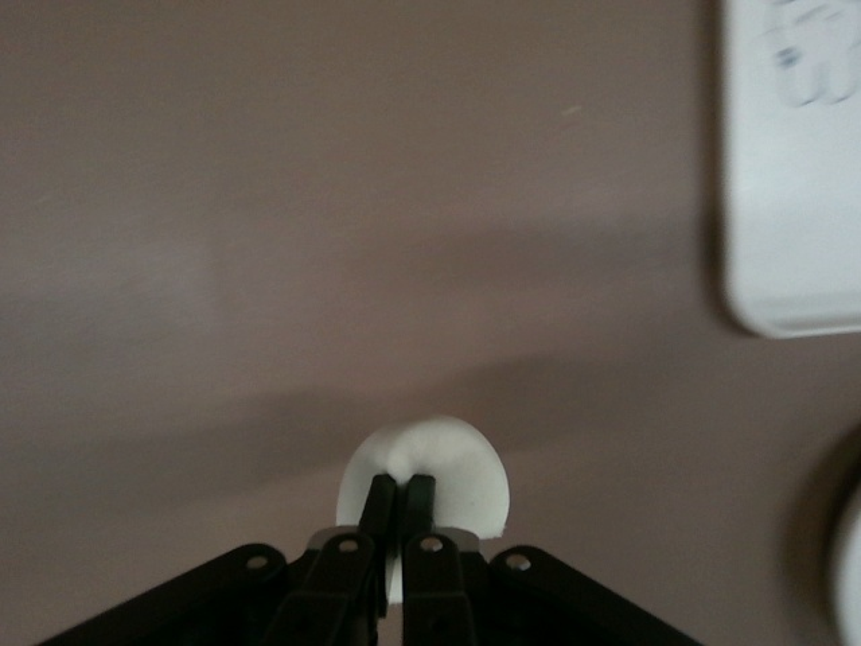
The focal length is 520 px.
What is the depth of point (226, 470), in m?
0.262
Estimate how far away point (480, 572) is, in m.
0.114
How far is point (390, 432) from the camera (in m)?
0.176
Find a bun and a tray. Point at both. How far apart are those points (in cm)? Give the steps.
Bun: at (450, 466), depth: about 17.5 cm
Tray: at (793, 163), depth: about 26.8 cm
Gap across the image: about 22.4 cm
Depth gap = 26.8 - 17.5 = 9.3 cm
Total distance = sqrt(gap across the image^2 + depth gap^2) = sqrt(22.4^2 + 9.3^2) = 24.3 cm
